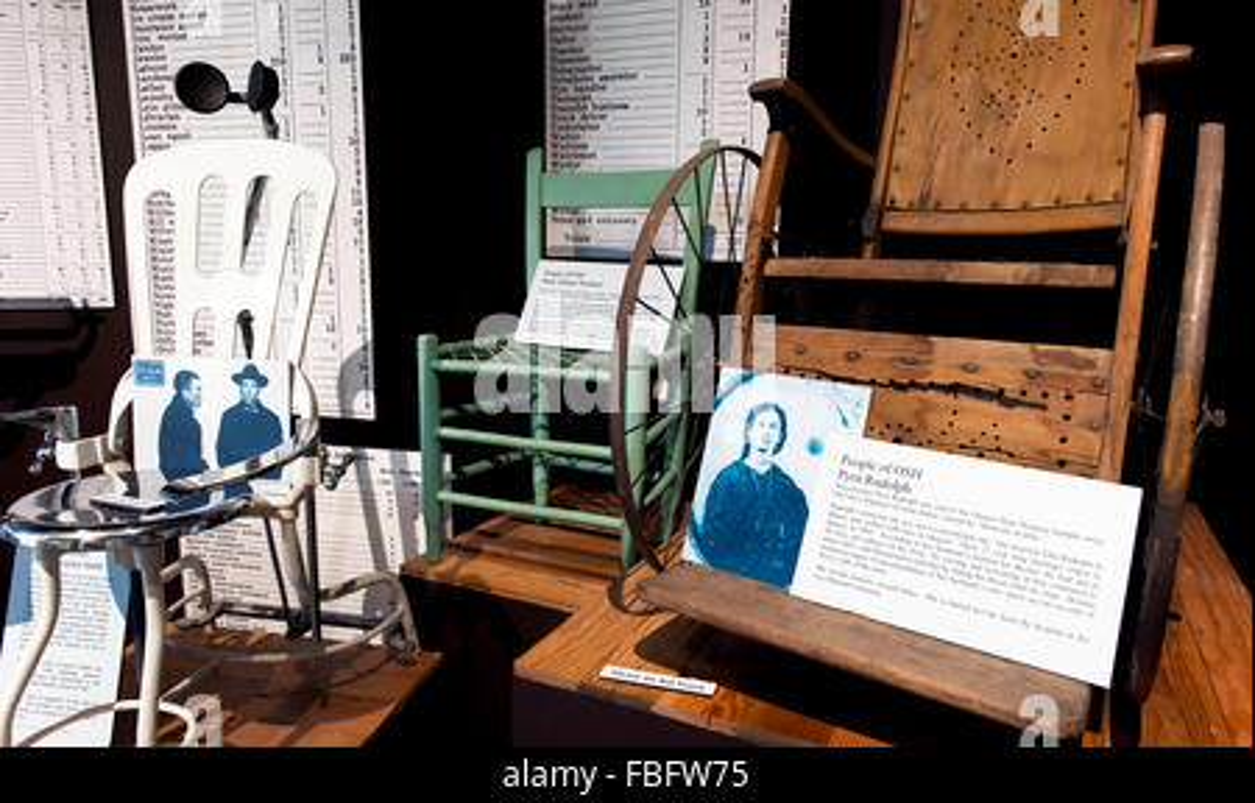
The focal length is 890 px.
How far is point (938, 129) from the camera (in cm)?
133.3
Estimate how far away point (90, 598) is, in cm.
116.3
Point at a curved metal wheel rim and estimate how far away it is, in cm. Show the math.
Pixel: (620, 341)
Edges: (637, 553), (693, 157)
Span in pixels = √((693 - 637)² + (553 - 157)²) = 400 px
True span ≈ 49.7 cm
Depth = focal length · true span / span in pixels = 890 · 49.7 / 400 = 110.6 cm
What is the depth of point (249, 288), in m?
1.33
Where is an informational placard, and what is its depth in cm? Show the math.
Pixel: (974, 553)
Edges: (812, 514), (1122, 589)
Span in pixels = √((1122 - 812)² + (589 - 514)²) = 319 px
True span ≈ 33.5 cm
Depth = focal length · true span / span in pixels = 890 · 33.5 / 319 = 93.5 cm
